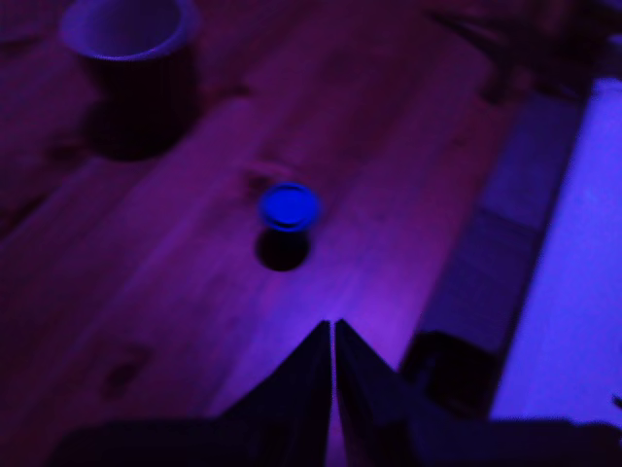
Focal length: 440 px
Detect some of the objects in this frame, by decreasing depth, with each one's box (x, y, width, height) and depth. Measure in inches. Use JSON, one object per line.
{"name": "dark cup", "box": [61, 0, 139, 147], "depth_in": 12.2}
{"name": "blue bottle cap", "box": [260, 182, 60, 50], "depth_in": 10.9}
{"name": "dark cup", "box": [257, 182, 64, 88], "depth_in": 10.8}

